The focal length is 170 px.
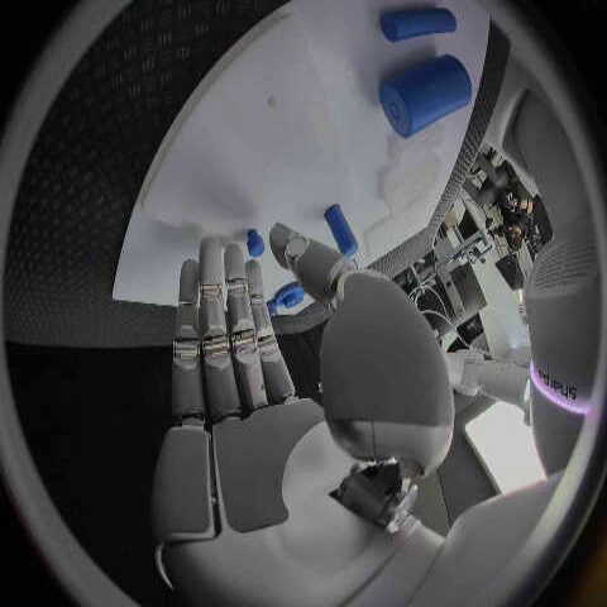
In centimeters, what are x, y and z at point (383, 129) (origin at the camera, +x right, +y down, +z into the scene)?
(6.5, -10.7, 9.6)

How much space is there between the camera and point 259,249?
124 mm

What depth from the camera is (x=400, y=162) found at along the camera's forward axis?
129 millimetres

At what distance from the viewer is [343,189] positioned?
137mm

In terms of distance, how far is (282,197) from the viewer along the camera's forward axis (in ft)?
0.382

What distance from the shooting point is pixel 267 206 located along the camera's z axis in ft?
0.386

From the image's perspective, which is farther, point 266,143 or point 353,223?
point 353,223

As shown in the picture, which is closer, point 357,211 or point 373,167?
point 373,167

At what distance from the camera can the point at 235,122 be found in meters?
0.064

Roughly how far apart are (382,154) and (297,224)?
9.4 centimetres

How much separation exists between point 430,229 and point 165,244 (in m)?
0.528

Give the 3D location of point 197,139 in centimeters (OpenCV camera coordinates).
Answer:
(-5.1, -6.5, 6.0)

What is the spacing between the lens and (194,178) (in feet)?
0.250

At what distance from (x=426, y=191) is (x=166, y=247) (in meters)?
0.315

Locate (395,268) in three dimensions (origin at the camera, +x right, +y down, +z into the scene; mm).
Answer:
(339, -94, 539)

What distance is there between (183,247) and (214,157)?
0.068 metres

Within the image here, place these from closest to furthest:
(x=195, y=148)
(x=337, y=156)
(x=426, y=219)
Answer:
(x=195, y=148) → (x=337, y=156) → (x=426, y=219)

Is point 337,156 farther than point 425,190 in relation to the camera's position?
No

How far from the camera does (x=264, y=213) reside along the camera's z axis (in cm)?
12.2

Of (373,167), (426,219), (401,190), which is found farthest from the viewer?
(426,219)

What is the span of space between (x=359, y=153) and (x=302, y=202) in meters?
0.057

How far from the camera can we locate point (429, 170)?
0.148 m

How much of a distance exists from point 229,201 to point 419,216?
0.314 meters
